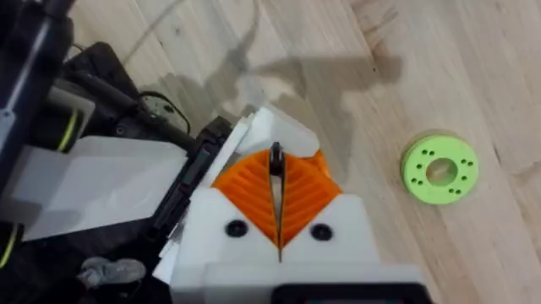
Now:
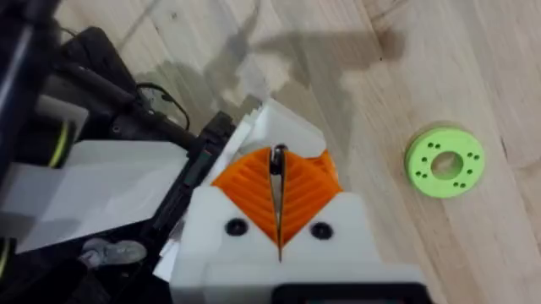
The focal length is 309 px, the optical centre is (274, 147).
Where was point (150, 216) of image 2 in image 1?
[151, 214]
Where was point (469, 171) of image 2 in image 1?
[464, 178]
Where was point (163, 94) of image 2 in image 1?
[166, 103]
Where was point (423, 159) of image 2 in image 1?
[418, 166]
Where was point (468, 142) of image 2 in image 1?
[461, 149]
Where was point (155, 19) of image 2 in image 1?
[159, 34]
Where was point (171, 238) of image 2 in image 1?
[171, 239]
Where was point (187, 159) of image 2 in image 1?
[186, 158]
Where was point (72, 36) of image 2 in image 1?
[80, 51]
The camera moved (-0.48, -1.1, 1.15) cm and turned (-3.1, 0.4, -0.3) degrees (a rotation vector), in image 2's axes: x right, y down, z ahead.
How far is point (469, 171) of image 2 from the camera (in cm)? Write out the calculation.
Match in image 1: (464, 178)
Lens distortion: small
Corrected for the turn = (464, 178) rotated by (3.1, -0.4, 0.3) degrees = (460, 162)
Shift in x = 460 - 469 = -9 px, too small to triangulate
Depth by eye ≈ 38.0 cm
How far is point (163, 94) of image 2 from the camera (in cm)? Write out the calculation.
Match in image 1: (166, 103)
Lens distortion: small
Corrected for the turn = (166, 103) rotated by (3.1, -0.4, 0.3) degrees = (163, 85)
Shift in y = 85 - 94 = -9 px, too small to triangulate
Depth by eye ≈ 39.3 cm
